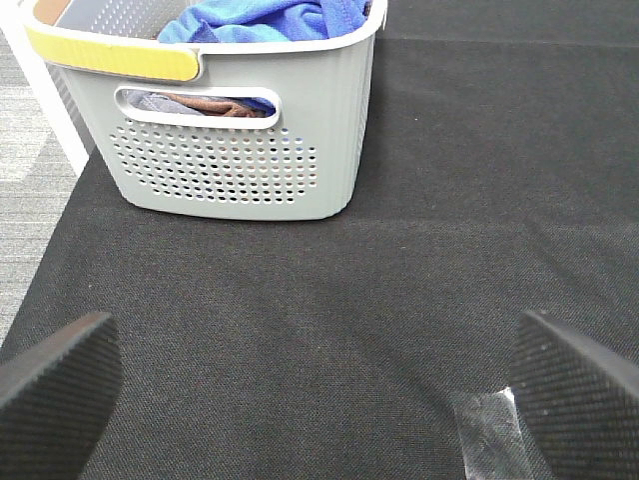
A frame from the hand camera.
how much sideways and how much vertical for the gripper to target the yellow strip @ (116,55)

left: 13.0 centimetres; up: 5.6 centimetres

